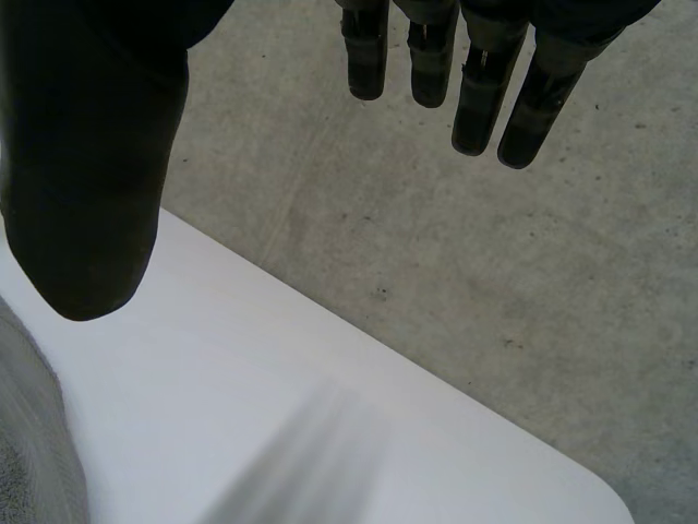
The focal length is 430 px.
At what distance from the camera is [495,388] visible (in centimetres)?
65.6

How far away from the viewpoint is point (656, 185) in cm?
54.8

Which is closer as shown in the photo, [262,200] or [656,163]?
[656,163]

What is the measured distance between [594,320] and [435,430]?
0.272 metres

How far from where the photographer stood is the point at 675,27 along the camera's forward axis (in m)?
0.516

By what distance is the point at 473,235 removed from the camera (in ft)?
2.065

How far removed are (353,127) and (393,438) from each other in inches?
17.45

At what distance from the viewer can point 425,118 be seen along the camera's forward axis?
2.046 feet

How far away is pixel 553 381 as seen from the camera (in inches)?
24.74

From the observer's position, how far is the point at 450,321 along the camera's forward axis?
2.168 ft

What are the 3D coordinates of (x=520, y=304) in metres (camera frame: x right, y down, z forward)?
(0.256, 0.066, 0.625)

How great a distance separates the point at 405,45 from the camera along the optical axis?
0.617 metres

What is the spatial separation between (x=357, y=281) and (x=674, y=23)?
1.734 ft

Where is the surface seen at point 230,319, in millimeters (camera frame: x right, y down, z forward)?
(-152, 81, 571)

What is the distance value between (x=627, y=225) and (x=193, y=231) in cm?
67.0

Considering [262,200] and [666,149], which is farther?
[262,200]
